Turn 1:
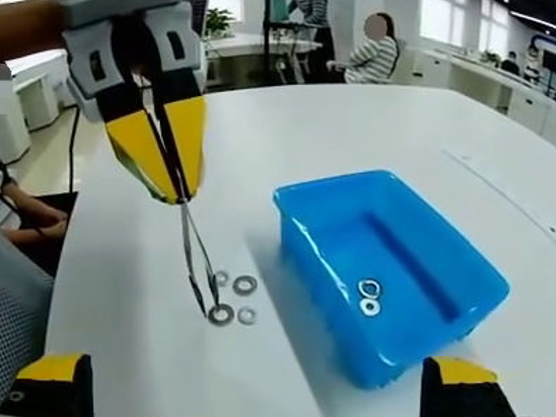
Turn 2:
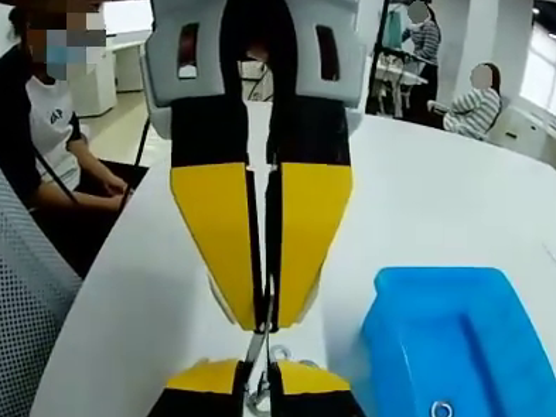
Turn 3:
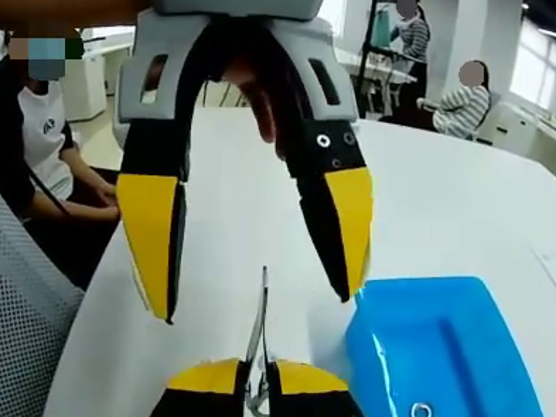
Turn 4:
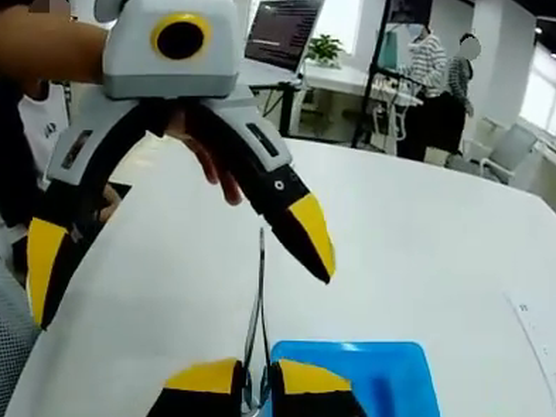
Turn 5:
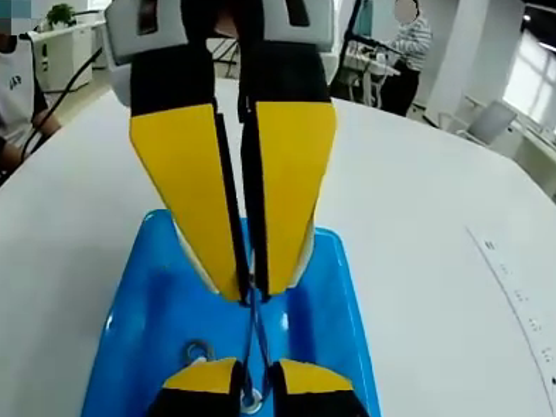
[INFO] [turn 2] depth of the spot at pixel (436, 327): 200 mm
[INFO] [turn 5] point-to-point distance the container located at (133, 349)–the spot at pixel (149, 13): 155 mm
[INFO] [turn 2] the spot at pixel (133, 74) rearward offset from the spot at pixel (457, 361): 3121 mm
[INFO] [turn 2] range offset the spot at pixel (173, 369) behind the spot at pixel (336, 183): 76 mm
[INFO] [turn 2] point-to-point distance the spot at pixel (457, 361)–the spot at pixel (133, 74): 4158 mm
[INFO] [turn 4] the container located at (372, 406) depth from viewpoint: 200 mm
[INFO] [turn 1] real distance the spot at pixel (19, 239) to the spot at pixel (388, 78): 2214 mm
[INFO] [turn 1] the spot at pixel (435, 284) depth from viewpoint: 222 mm
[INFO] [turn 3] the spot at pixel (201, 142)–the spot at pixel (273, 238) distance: 263 mm
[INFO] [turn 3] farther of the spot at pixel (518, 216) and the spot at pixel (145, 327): the spot at pixel (518, 216)
